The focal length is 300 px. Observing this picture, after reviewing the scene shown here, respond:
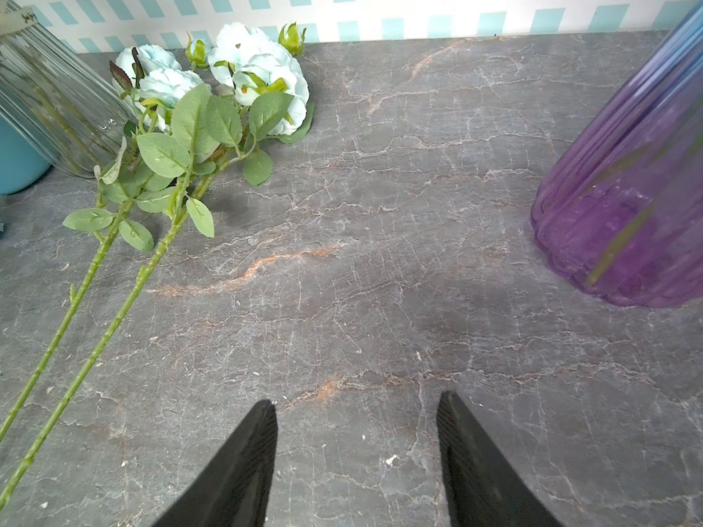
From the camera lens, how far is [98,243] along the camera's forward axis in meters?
0.302

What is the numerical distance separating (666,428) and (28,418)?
0.439m

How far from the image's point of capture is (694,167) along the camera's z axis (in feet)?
0.420

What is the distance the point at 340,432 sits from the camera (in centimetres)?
19.5

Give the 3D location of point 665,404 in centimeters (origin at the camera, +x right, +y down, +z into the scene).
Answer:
(18.3, 7.6, 17.3)

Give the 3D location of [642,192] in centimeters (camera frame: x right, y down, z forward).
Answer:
(14.6, -3.3, 14.6)

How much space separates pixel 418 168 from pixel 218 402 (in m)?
0.245

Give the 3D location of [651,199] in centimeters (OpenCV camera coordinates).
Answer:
(15.0, -3.0, 14.6)

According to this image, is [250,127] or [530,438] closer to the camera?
[530,438]

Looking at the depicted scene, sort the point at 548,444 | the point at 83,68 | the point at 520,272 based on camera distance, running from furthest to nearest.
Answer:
the point at 83,68, the point at 520,272, the point at 548,444

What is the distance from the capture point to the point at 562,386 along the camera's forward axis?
18.5 centimetres

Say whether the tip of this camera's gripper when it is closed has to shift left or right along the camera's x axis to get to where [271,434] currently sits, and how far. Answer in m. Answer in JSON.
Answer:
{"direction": "left", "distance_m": 0.026}

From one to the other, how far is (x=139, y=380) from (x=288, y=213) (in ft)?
0.571

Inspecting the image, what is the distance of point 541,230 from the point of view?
204mm

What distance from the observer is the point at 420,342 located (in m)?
0.210

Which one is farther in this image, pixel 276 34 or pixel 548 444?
pixel 276 34

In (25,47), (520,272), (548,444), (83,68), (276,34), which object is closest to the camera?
(548,444)

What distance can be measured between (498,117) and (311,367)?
0.274 meters

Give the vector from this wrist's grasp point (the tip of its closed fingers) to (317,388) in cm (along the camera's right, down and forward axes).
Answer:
(-2.5, 3.3, 11.2)

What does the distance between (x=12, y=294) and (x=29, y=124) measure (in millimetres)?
157

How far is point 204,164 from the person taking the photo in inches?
9.64

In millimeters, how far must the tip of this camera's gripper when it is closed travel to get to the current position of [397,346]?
119

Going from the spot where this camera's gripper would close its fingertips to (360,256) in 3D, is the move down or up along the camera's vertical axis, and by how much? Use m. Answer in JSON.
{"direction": "up", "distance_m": 0.054}

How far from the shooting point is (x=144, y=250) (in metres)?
0.276

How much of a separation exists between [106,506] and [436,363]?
237 millimetres

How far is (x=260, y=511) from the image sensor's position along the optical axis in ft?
0.276

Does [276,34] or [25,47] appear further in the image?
[276,34]
